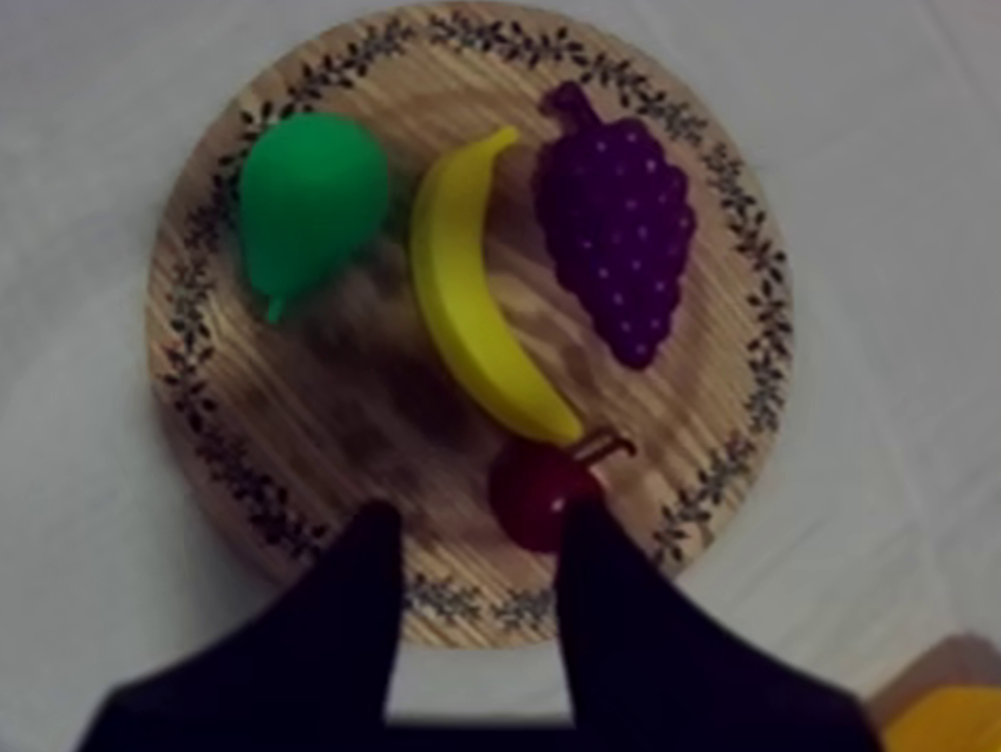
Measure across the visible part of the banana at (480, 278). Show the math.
True size: about 12.4 cm
Edges: (453, 151), (514, 431)
Apparent size = sqrt((514 - 453)^2 + (431 - 151)^2) = 287 px
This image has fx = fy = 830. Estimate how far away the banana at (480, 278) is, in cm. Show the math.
Depth = focal length * true size / apparent size = 830 * 12.4 / 287 = 35.9 cm
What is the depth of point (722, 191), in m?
0.393
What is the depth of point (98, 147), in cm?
34.0
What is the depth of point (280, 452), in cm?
34.9
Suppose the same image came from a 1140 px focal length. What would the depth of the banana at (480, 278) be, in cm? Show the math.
Depth = focal length * true size / apparent size = 1140 * 12.4 / 287 = 49.3 cm
